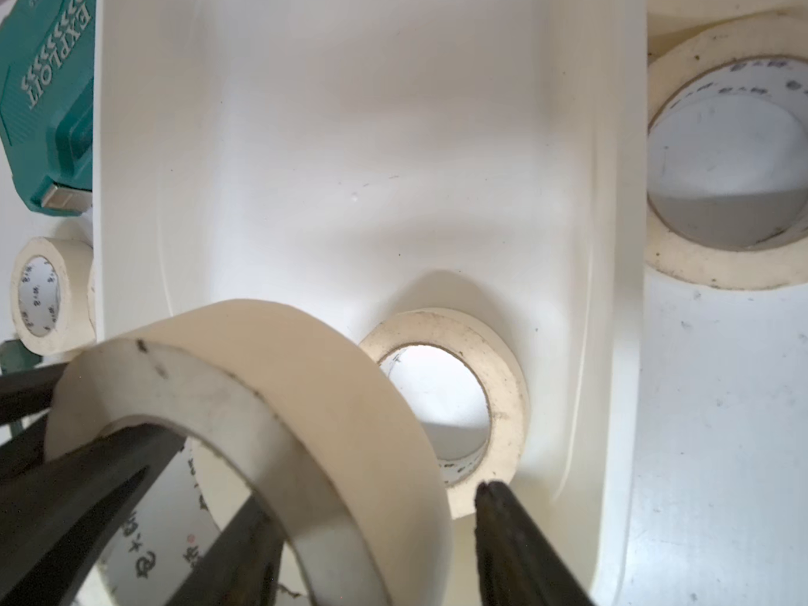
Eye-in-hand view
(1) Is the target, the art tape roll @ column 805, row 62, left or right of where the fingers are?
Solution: right
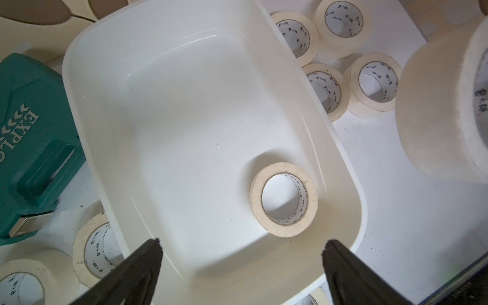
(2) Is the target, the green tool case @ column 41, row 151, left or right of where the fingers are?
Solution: left
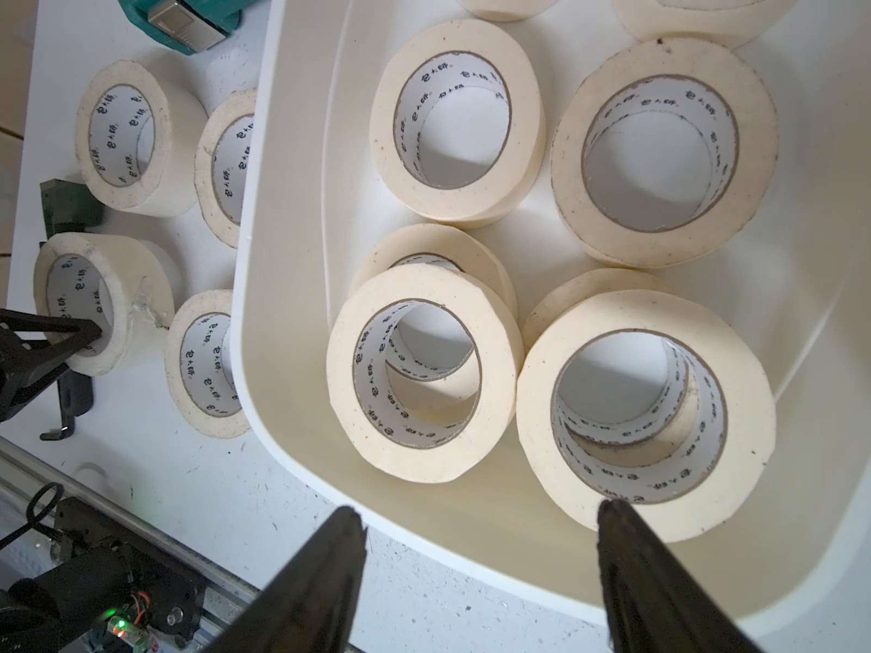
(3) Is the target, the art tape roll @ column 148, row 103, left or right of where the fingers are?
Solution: left
